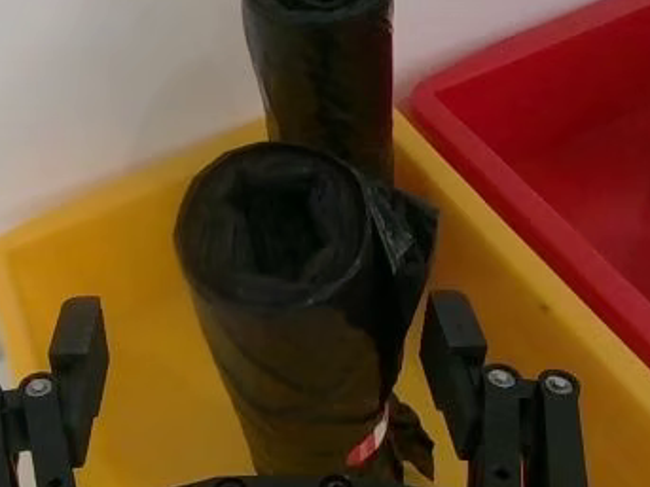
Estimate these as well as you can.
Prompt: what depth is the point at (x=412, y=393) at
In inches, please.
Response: 12.2 inches.

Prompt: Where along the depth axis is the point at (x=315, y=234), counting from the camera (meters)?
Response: 0.154 meters.

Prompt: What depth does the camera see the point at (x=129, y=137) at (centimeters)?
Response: 30.6 centimeters.

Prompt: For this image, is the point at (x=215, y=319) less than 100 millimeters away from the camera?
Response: No.

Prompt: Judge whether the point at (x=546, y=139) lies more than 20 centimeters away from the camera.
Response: Yes.

